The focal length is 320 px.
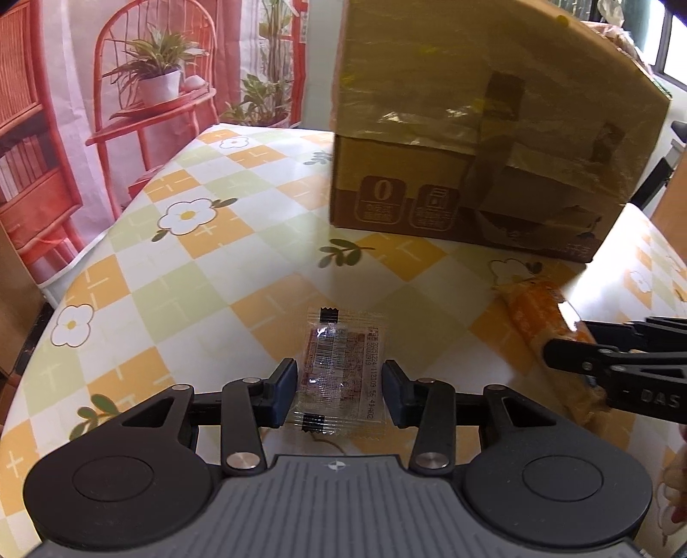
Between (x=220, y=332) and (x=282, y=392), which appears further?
(x=220, y=332)

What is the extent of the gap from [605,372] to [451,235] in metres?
0.18

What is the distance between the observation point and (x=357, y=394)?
14.3 cm

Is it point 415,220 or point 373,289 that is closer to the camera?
point 373,289

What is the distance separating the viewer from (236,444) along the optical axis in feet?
0.21

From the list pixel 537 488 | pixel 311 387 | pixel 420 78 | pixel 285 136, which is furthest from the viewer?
pixel 285 136

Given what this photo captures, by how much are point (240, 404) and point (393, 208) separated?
0.661 ft

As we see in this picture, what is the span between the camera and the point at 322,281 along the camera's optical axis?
0.22m

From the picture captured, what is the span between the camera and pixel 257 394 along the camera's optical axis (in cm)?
10.3

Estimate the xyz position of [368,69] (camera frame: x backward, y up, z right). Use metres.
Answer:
(-0.167, 0.139, 0.019)

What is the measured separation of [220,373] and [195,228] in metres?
0.14

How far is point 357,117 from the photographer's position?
19.2 centimetres

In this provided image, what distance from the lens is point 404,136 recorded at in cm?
19.8

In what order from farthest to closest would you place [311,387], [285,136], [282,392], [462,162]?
[285,136]
[462,162]
[311,387]
[282,392]

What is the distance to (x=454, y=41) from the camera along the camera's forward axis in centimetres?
14.5

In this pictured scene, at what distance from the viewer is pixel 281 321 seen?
195 mm

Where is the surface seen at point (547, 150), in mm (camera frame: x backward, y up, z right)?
(-190, 106, 160)

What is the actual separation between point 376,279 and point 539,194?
6.11 inches

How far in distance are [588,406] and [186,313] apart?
0.828 ft

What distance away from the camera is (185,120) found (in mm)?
777

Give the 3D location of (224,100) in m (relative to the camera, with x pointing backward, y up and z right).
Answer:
(-0.874, 0.620, -0.373)

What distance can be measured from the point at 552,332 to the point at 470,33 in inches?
7.72

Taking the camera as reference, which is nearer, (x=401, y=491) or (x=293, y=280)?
(x=401, y=491)
